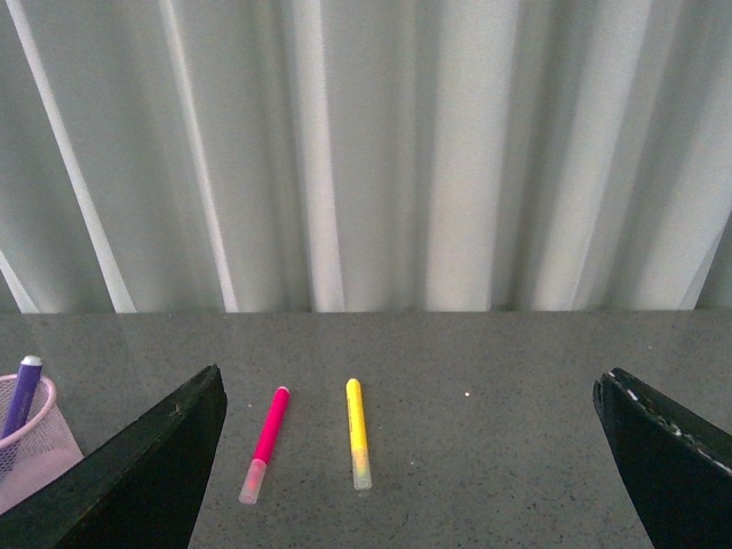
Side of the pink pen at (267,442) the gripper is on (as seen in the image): right
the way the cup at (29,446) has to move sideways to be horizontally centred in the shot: right.
